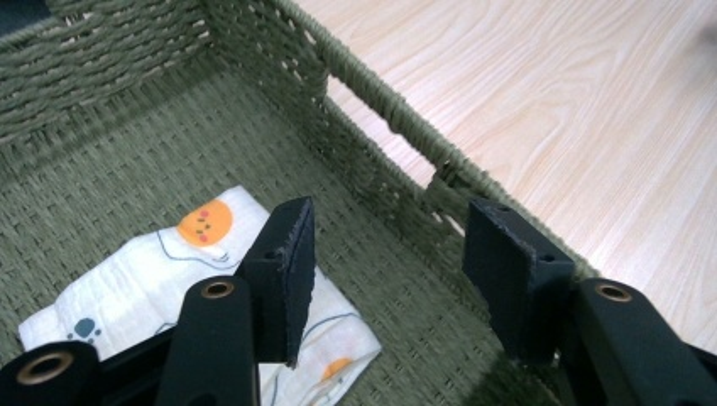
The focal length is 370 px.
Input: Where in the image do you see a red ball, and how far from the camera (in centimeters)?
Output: I don't see a red ball.
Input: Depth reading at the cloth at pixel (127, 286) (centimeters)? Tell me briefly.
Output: Around 20.8 cm.
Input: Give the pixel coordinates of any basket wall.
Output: (372, 144)
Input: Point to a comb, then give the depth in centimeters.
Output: I can't tell, because I don't see any comb.
